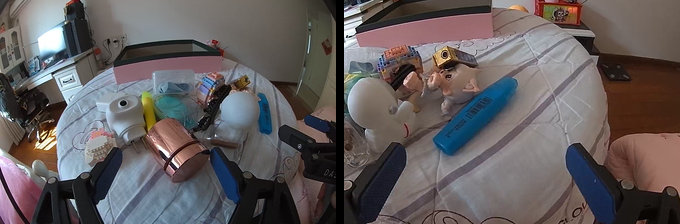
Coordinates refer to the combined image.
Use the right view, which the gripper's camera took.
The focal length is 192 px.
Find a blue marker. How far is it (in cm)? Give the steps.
Position in the image: (477, 116)
Edge pixels: (467, 103), (487, 124)
Apparent span = √((487 − 467)² + (124 − 103)²) = 29 px
Actual span ≈ 2.6 cm
Depth = focal length × actual span ÷ apparent span = 192 × 2.6 ÷ 29 = 17.2 cm
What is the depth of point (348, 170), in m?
0.13
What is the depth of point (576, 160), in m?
0.09
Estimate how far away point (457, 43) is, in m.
0.32
